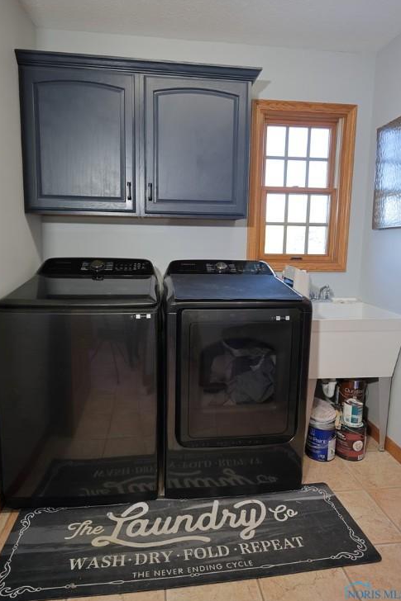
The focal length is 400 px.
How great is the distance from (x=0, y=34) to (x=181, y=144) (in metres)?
0.98

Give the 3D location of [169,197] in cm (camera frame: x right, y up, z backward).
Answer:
(-18, 59, -226)

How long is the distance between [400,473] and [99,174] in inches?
93.8

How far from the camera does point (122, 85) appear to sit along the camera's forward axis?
6.97 ft

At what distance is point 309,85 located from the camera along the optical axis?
8.47 ft

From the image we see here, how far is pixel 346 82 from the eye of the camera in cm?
261

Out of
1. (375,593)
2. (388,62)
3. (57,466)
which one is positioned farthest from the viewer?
(388,62)

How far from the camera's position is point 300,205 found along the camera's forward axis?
279cm

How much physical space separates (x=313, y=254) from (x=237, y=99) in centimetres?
117

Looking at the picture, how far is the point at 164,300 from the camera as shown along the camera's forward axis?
1951mm

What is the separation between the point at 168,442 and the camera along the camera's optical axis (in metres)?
1.92

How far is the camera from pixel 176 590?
1.51 metres

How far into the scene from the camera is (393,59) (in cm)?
240

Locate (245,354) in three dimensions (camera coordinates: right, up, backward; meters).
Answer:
(0.22, -0.26, -1.91)

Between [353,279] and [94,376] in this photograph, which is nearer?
[94,376]

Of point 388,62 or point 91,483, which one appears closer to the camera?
point 91,483

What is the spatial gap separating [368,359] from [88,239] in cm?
186

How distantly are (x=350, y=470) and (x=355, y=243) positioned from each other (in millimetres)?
1490

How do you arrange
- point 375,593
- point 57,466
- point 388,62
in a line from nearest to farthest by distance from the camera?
point 375,593
point 57,466
point 388,62

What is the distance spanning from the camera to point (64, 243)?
2.53 metres

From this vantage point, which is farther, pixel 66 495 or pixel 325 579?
pixel 66 495

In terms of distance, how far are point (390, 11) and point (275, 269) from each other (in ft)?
5.14

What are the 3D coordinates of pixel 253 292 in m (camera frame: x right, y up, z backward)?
(0.27, 0.04, -2.01)
